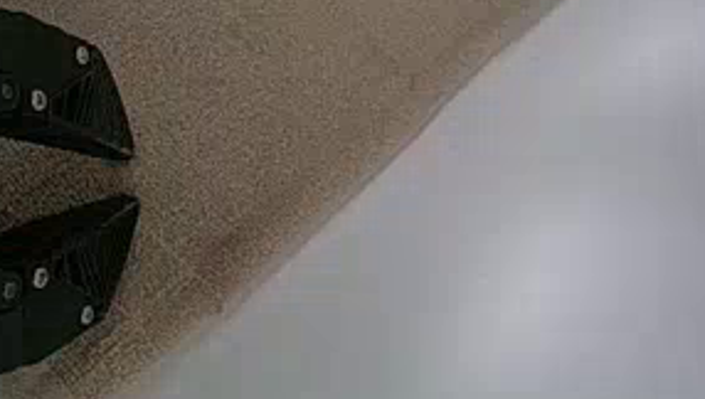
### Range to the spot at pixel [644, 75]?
Relative to the camera, the spot at pixel [644, 75] sits at a depth of 17.3 inches.

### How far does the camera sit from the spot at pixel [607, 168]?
Measured from the camera, the spot at pixel [607, 168] is 15.1 inches away.

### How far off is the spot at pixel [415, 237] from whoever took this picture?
The range from the camera to the spot at pixel [415, 237] is 11.2 inches.

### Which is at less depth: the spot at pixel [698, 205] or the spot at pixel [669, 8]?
Between the spot at pixel [698, 205] and the spot at pixel [669, 8], the one more in the foreground is the spot at pixel [698, 205].

